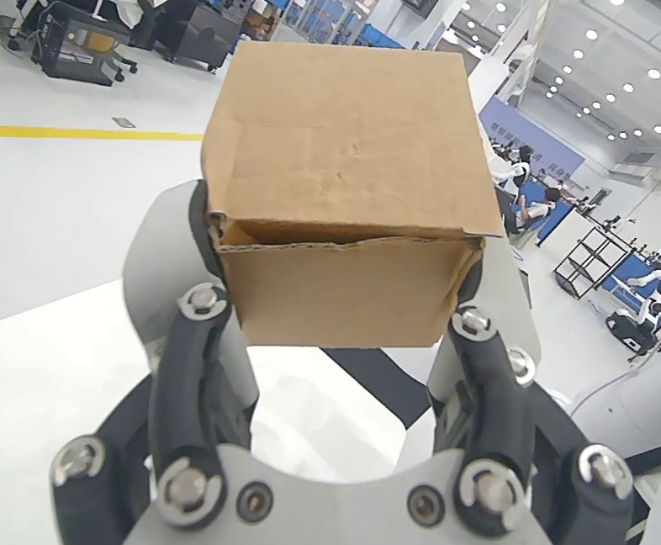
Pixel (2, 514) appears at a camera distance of 1.4 ft.
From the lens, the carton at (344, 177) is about 0.3 ft away.
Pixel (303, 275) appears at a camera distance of 0.4 ft.
